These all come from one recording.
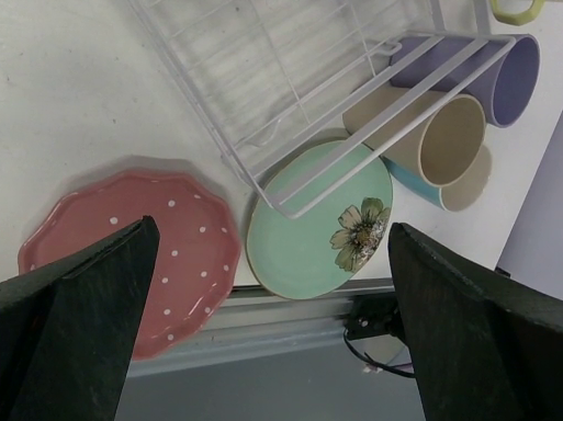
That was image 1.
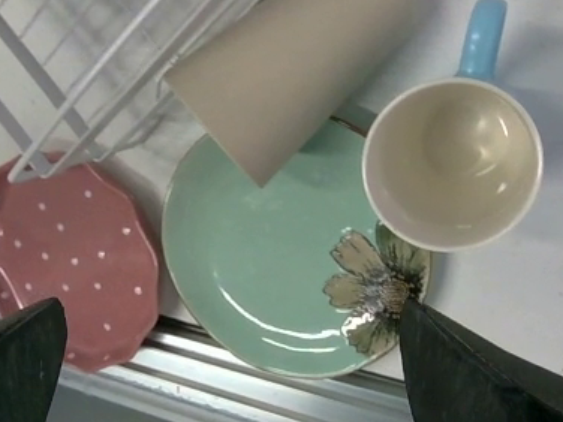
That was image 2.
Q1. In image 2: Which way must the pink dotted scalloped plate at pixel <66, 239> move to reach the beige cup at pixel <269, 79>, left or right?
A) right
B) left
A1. A

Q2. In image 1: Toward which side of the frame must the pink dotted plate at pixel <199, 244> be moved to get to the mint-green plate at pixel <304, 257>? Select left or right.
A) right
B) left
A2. A

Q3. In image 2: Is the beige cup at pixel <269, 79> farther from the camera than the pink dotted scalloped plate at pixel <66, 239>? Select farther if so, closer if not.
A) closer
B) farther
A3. A

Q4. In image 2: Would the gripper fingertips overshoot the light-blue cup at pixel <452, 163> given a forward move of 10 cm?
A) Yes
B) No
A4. B

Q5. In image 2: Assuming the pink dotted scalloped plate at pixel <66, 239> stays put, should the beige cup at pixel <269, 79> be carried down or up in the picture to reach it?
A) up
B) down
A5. B

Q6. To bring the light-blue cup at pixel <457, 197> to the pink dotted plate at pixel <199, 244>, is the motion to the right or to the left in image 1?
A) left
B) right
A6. A

